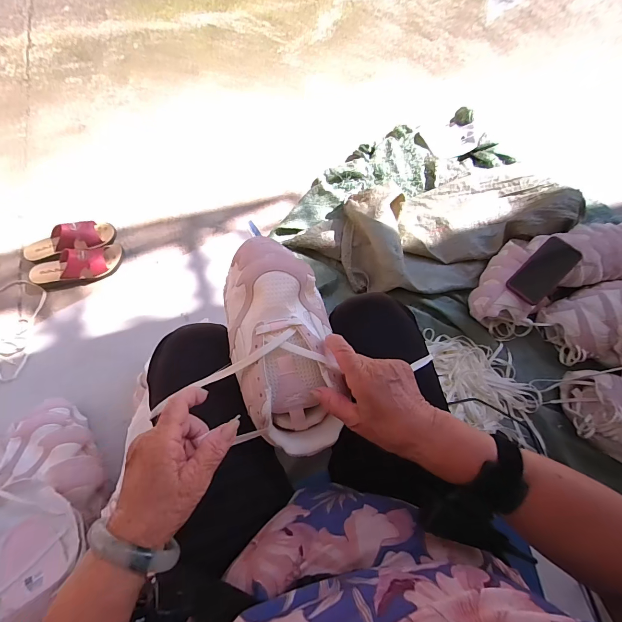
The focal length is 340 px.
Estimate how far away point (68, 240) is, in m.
0.884
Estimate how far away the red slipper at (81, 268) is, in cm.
88.9
